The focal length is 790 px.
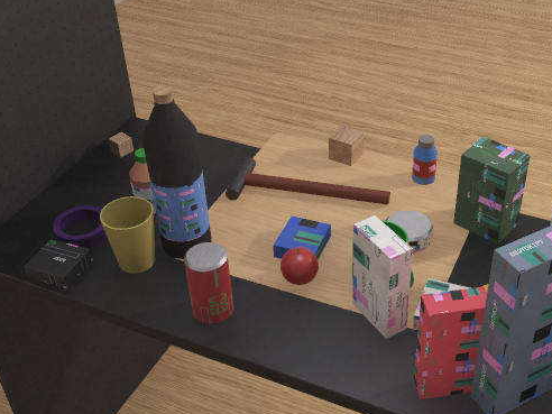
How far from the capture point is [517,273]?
3.003 feet

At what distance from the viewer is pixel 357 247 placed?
1189 mm

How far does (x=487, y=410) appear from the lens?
3.562ft

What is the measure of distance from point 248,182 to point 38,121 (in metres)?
0.410

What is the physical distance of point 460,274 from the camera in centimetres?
131.9

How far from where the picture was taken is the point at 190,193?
1.308 metres

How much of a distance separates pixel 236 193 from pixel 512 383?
25.73 inches

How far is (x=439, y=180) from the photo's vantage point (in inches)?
60.21

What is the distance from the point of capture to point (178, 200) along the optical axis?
1307 mm

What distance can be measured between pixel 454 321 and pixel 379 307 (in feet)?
0.609

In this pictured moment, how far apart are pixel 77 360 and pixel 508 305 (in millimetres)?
1162

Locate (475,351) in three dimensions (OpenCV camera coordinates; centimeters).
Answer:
(27.4, 20.0, 106.9)

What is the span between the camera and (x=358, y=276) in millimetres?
1222

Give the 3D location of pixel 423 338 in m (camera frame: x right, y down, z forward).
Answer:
(0.200, 0.178, 1.058)

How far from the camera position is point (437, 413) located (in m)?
1.100

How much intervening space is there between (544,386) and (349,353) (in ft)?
0.947

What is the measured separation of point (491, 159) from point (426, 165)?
0.641 feet

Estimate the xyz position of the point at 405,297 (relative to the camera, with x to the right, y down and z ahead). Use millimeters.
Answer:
(196, 138, 1180)
